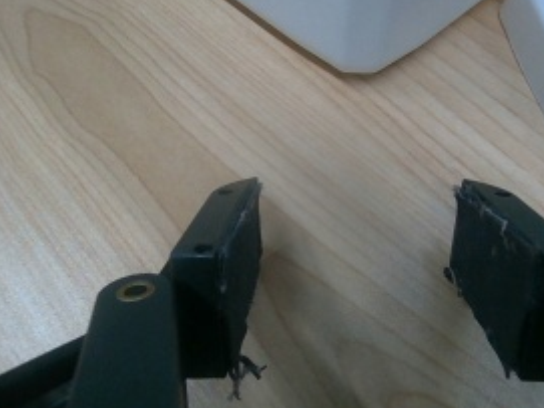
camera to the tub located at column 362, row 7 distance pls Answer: ~0.110 m
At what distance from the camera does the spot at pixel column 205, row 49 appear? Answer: ~0.149 m
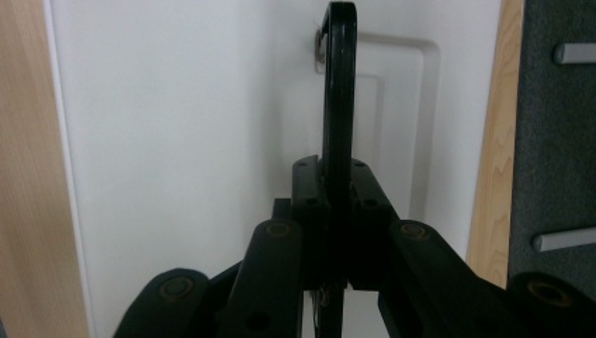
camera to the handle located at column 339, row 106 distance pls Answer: ~0.083 m
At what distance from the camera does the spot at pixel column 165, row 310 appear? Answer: ~0.055 m
